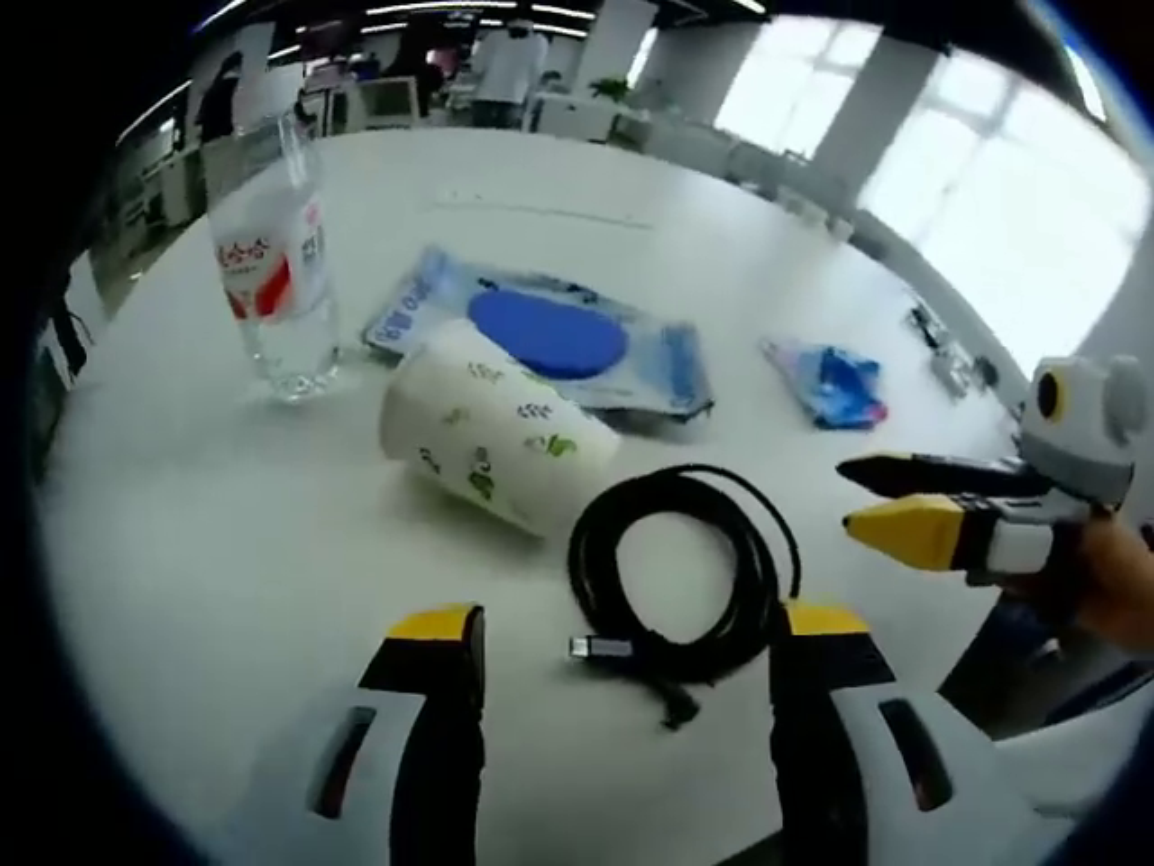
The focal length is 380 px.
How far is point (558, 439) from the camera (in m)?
0.135
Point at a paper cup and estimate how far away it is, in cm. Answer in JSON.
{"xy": [471, 419], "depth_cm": 12.5}
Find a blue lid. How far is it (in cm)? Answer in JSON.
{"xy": [559, 341], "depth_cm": 23.4}
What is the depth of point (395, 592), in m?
0.132
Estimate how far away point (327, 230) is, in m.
0.262
